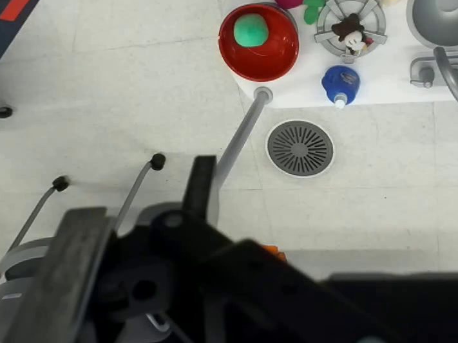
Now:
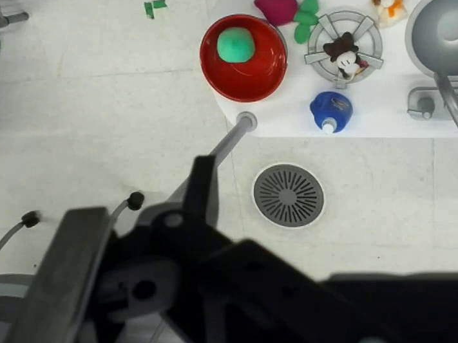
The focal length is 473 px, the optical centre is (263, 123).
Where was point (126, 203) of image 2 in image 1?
[149, 165]
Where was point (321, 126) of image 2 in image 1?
[333, 100]
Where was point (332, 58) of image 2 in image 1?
[340, 37]
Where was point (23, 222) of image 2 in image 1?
[54, 187]
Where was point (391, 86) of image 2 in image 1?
[394, 58]
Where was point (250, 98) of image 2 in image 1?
[267, 78]
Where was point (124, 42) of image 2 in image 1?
[134, 16]
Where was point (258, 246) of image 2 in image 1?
on the gripper
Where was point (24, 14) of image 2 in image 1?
out of view
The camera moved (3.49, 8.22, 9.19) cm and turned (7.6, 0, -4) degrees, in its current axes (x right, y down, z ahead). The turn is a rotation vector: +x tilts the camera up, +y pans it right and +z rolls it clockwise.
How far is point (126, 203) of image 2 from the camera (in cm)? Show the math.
In image 1: (149, 165)
Lens distortion: small
Corrected for the turn = (149, 165) rotated by (-7.6, 0, 4) degrees = (142, 221)
Parallax in y = 221 - 203 = 18 px
Pixels from centre = 221 - 123 = 98 px
Depth = (focal length * move down - pixels from centre * move ahead) / parallax = (473 * 8.22 - 98 * 9.19) / 18 = (3888.06 - 900.62) / 18 = 2987.44 / 18 = 166.0 cm
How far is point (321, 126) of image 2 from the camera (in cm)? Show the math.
In image 1: (333, 100)
Lens distortion: small
Corrected for the turn = (333, 100) rotated by (-7.6, 0, 4) degrees = (332, 168)
Parallax in y = 168 - 126 = 42 px
Pixels from centre = 168 - 123 = 45 px
Depth = (focal length * move down - pixels from centre * move ahead) / parallax = (473 * 8.22 - 45 * 9.19) / 42 = (3888.06 - 413.55) / 42 = 3474.51 / 42 = 82.7 cm
